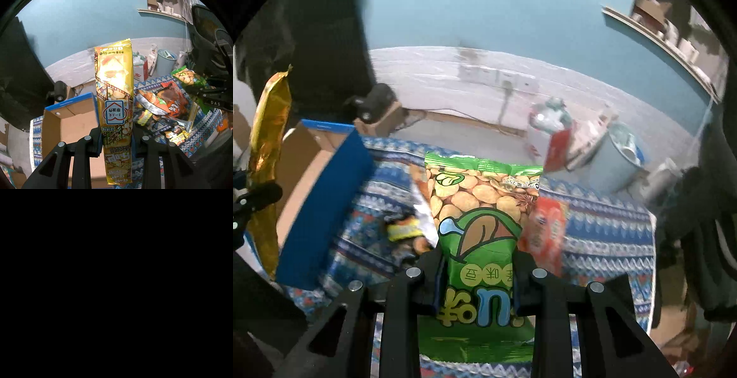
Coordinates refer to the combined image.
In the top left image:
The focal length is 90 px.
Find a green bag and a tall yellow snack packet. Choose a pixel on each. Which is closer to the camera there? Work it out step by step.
Green bag: at (187, 76), depth: about 14.9 cm
Tall yellow snack packet: at (114, 93), depth: about 8.3 cm
Depths: 8.3 < 14.9
Closer: tall yellow snack packet
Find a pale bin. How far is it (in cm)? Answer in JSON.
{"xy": [165, 64], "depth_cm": 79.3}
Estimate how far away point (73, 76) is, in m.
0.88
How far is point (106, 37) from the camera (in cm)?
67.0
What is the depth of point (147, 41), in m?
0.77
